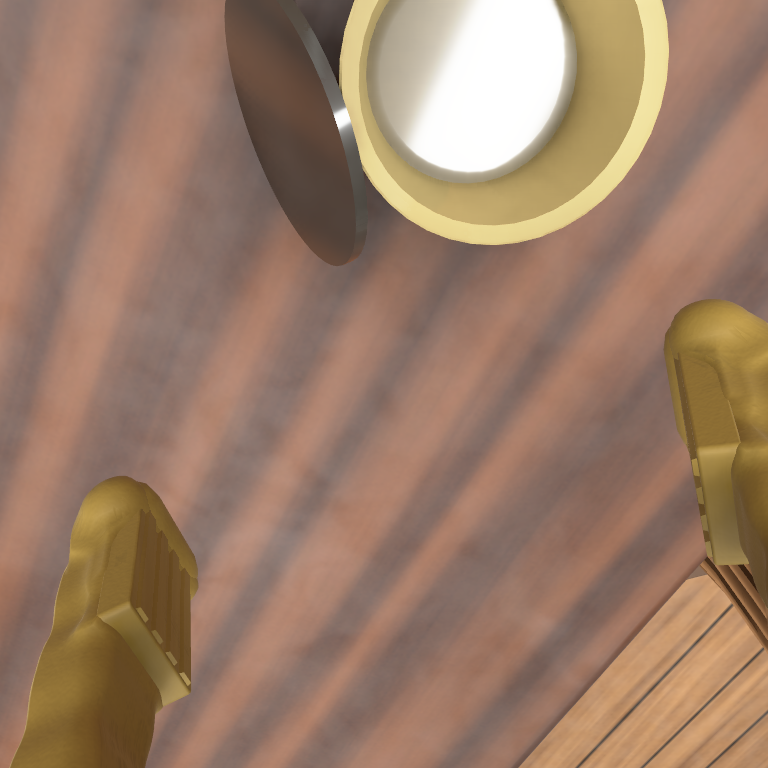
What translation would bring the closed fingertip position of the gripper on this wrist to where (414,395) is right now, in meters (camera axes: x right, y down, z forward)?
(0.009, -0.008, 0.171)

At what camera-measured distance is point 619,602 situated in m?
0.360

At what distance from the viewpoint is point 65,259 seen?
0.278 metres

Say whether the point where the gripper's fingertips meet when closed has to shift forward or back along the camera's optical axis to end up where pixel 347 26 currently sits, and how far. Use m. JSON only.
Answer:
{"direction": "forward", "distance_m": 0.036}

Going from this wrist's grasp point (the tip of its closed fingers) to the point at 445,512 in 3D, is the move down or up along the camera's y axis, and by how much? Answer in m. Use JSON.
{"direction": "down", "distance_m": 0.050}

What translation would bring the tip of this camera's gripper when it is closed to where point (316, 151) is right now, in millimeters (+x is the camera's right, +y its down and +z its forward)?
(-25, -83, 65)

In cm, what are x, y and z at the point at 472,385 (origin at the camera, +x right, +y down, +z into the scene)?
(4.0, 0.1, 30.3)

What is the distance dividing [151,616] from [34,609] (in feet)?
1.010

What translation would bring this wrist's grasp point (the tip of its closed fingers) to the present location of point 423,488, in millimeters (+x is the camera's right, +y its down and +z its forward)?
(14, 37, 193)

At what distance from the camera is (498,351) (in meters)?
0.296

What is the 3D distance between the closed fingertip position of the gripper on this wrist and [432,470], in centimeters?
19.1

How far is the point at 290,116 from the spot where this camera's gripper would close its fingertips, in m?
0.124

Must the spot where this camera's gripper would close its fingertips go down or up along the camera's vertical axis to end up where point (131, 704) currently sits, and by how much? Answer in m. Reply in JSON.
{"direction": "down", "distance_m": 0.034}

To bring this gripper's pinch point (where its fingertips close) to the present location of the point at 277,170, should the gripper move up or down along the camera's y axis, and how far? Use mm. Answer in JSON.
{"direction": "up", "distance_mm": 91}

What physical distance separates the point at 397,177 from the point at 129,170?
0.121m

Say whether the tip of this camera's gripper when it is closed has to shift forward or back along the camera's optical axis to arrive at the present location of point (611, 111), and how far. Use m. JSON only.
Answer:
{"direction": "forward", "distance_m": 0.067}

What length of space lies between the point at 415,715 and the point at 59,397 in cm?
26.9

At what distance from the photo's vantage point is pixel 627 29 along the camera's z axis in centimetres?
18.5

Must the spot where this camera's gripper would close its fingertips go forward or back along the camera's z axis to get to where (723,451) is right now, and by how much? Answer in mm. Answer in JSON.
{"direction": "back", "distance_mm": 46}

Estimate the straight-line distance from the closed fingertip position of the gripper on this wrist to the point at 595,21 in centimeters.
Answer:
15.8
